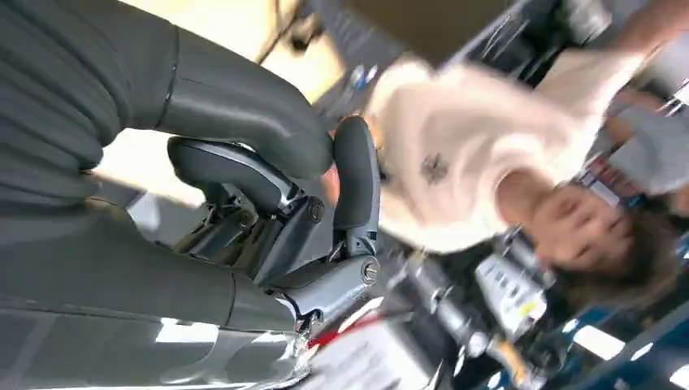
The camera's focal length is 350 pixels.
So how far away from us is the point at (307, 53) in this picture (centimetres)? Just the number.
47.1
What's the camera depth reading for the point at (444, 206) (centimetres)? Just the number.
78.1
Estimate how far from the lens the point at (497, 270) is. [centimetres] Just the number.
176.9
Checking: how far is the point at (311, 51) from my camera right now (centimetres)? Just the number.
47.4
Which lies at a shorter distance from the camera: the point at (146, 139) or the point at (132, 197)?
point at (146, 139)
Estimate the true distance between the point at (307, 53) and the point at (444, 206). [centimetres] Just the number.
46.4
